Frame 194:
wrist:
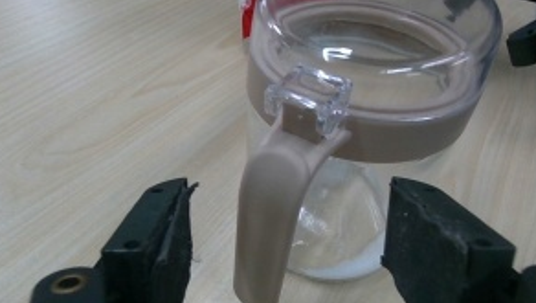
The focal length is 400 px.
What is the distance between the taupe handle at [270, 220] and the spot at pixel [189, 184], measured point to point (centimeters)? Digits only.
11.1

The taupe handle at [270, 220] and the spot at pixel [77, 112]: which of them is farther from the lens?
spot at pixel [77, 112]

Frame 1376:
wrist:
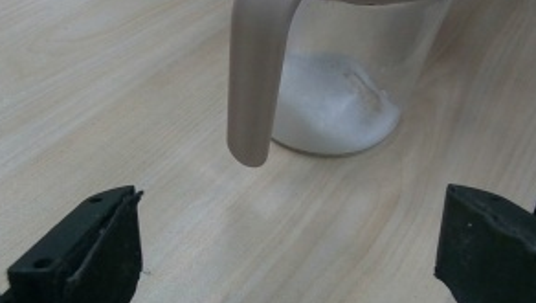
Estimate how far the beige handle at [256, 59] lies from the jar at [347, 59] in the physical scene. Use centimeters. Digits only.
4.8

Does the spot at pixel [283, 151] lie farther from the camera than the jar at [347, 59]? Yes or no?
yes

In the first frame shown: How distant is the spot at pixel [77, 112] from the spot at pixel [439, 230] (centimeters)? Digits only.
23.2

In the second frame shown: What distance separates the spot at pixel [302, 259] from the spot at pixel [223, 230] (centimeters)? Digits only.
3.3

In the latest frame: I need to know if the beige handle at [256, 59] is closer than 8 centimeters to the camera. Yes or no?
no

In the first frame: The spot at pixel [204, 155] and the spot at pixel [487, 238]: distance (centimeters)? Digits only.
17.3

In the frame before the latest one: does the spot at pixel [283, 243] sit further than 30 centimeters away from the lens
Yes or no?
no

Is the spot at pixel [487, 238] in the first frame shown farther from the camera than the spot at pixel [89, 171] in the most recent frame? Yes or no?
no

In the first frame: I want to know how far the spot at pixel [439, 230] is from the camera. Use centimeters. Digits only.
7.9

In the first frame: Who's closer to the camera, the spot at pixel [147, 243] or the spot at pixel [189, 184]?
spot at pixel [147, 243]

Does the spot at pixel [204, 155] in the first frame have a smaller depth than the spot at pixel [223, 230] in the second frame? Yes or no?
no

